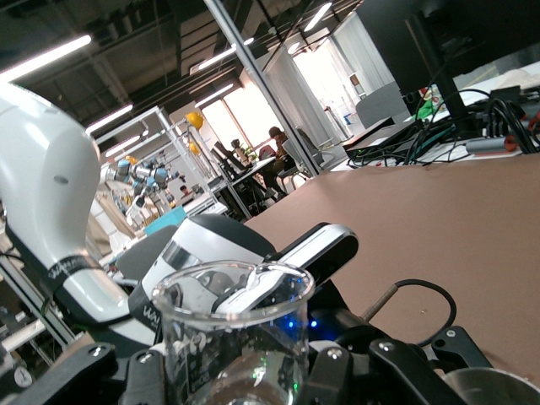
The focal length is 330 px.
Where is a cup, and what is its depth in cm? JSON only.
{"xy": [234, 315], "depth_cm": 10.1}
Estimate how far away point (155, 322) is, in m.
0.272
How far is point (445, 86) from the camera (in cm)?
81.1
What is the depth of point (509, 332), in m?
0.291
